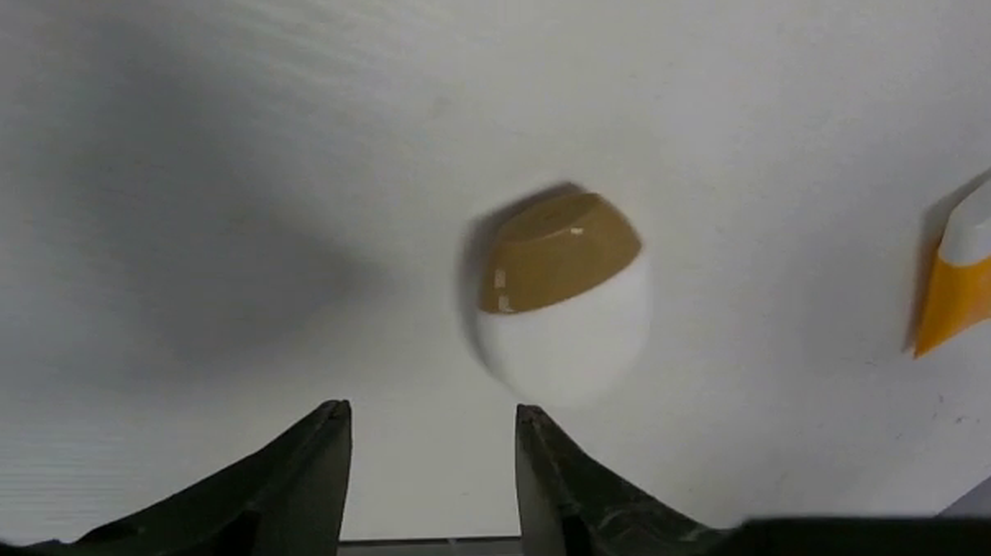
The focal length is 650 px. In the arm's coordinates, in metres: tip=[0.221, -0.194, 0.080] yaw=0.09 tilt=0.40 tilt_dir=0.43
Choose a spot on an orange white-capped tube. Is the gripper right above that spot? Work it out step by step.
Orange white-capped tube: at (955, 305)
Going straight down, the gripper lands at: (356, 257)
Error right in the image ≈ 0.283 m
Error up in the image ≈ -0.086 m
Image right, in the arm's axes = (cos(yaw), sin(yaw)) = (cos(0.09), sin(0.09)) = (0.996, 0.090)
Image up, in the arm's axes = (-sin(yaw), cos(yaw)) = (-0.090, 0.996)
Move = error right × image right + error up × image up = 0.283 × (0.996, 0.090) + (-0.086) × (-0.090, 0.996) = (0.290, -0.060) m
Goal = tip + move = (0.221, -0.194) + (0.290, -0.060) = (0.511, -0.254) m
Distance to move = √(0.290² + (-0.060)²) = 0.296 m
Lined up (within 0.02 m)? 0.296 ≥ 0.02, so no
